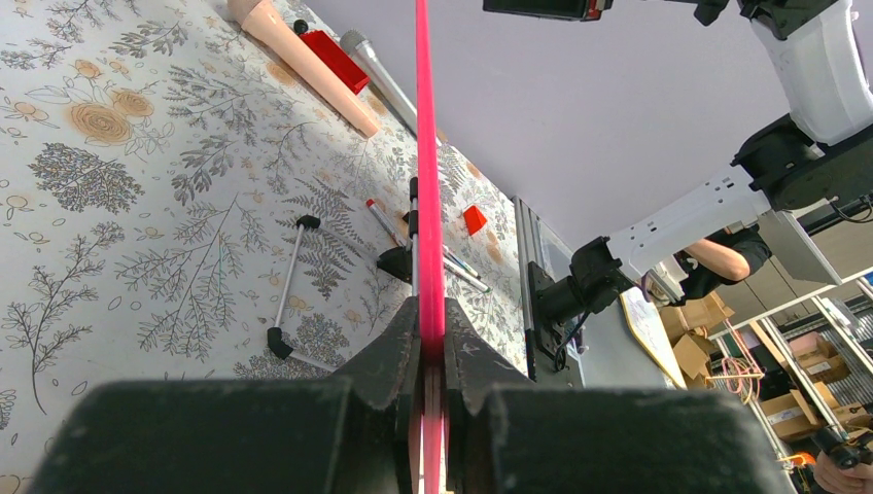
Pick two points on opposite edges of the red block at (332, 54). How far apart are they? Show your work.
Actual size ≈ 10.2 cm
Endpoints: (309, 31), (363, 86)
Apparent size = √((363 - 309)² + (86 - 31)²) = 77 px
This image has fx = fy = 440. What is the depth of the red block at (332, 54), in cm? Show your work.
Depth = focal length · actual size / apparent size = 440 · 10.2 / 77 = 58.3 cm
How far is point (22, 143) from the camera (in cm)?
28.7
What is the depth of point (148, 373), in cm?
26.7
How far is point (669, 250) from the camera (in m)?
0.61
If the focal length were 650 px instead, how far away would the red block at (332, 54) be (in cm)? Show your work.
Depth = focal length · actual size / apparent size = 650 · 10.2 / 77 = 86.1 cm
